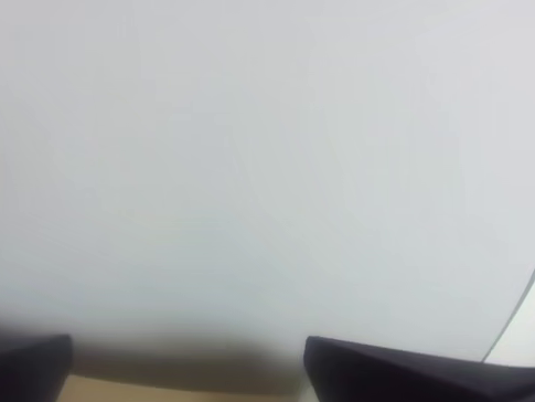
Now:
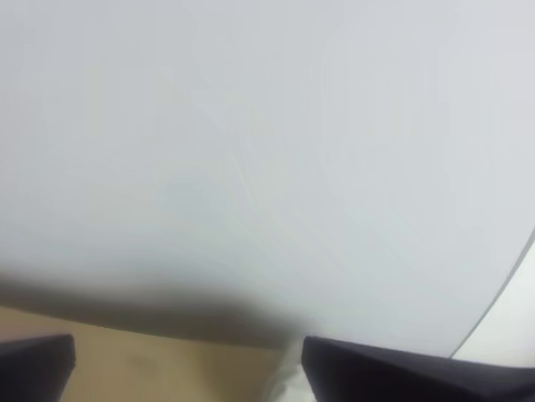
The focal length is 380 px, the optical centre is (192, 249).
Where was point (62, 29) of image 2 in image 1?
[61, 89]
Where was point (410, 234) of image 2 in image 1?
[419, 271]
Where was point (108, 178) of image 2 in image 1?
[116, 236]
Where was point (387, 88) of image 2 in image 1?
[389, 130]
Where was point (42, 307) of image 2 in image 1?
hidden
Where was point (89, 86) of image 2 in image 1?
[92, 147]
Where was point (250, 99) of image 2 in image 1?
[252, 153]
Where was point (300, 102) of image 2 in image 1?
[302, 151]
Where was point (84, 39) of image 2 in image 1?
[83, 99]
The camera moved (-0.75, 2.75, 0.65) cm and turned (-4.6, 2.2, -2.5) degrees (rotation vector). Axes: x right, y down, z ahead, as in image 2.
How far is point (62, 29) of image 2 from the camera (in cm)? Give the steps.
In image 1: (61, 89)
Lens distortion: too large to triangulate
Depth ≈ 33.2 cm
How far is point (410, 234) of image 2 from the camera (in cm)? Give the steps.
In image 1: (419, 271)
Lens distortion: too large to triangulate
Depth ≈ 46.8 cm
